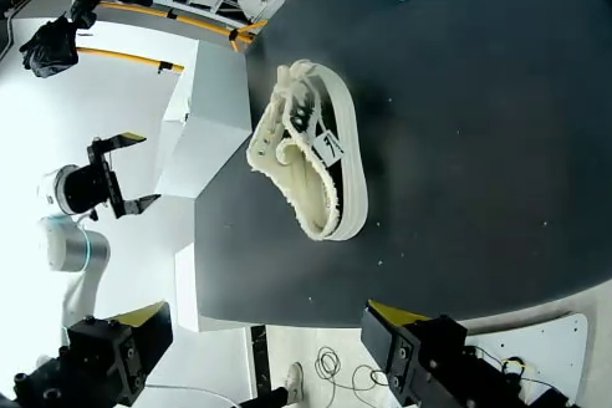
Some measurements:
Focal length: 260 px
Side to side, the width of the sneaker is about 0.137 m.
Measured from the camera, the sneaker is 0.255 m away.
